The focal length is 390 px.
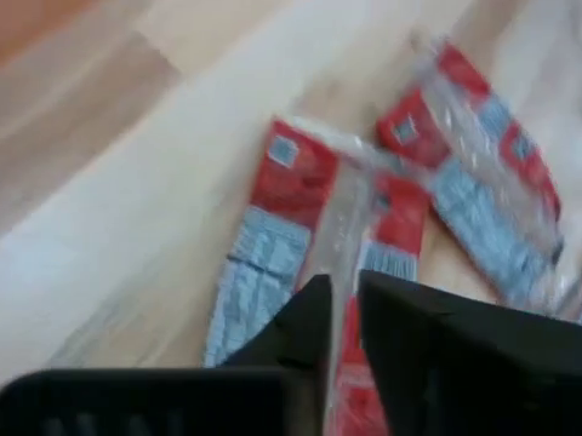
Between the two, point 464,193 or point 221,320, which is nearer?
point 221,320

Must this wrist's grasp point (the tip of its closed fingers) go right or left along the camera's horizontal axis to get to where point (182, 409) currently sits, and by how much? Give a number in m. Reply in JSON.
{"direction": "left", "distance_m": 0.024}

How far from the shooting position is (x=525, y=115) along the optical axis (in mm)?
328

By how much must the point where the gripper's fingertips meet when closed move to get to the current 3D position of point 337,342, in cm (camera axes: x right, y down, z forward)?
(0.9, 4.2, 8.6)

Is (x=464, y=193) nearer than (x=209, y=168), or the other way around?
(x=209, y=168)

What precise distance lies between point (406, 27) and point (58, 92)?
234 mm

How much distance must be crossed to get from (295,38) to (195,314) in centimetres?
17.1

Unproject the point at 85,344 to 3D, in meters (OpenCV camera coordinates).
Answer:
(-0.081, 0.050, 0.156)

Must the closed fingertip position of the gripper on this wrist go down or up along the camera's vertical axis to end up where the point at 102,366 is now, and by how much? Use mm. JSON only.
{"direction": "down", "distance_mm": 38}

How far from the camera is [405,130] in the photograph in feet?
0.828

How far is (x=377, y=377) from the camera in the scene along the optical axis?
83 millimetres

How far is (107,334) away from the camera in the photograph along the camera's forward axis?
161 millimetres

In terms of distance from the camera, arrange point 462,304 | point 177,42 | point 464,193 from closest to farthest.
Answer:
point 462,304, point 177,42, point 464,193

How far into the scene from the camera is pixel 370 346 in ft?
0.289

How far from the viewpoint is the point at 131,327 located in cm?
16.5

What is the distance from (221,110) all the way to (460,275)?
0.588ft

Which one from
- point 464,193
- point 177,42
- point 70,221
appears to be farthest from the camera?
point 464,193

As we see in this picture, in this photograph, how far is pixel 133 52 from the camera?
19.3 cm

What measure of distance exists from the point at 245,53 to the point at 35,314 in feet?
0.534

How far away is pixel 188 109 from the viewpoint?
0.652ft

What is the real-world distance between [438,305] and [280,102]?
0.179 meters

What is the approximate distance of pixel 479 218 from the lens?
0.257 m

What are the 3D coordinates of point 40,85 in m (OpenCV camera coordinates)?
(-0.107, -0.057, 0.171)

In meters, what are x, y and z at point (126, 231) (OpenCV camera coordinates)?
(-0.071, 0.006, 0.173)

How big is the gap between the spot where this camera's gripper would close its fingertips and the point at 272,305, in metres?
0.086

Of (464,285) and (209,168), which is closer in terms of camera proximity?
(209,168)

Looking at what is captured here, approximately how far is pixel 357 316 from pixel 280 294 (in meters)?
0.042
